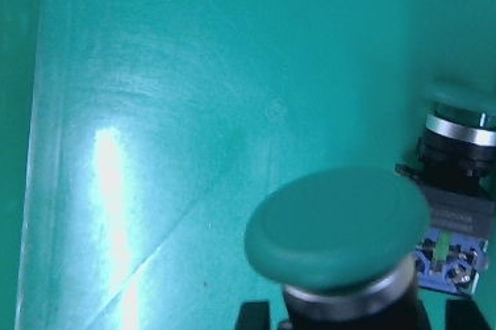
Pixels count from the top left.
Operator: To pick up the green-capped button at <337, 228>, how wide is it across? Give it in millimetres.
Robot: about 39 mm
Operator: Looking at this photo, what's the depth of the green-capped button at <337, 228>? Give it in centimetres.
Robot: about 12.3 cm
